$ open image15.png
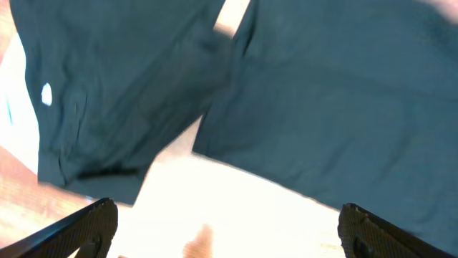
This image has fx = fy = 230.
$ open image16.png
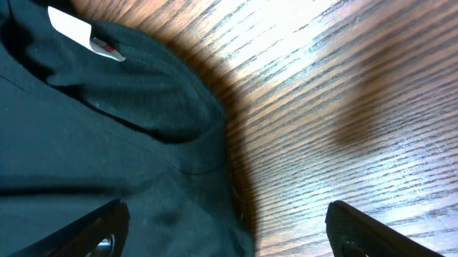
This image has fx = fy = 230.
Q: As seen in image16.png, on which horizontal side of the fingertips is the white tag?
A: Left
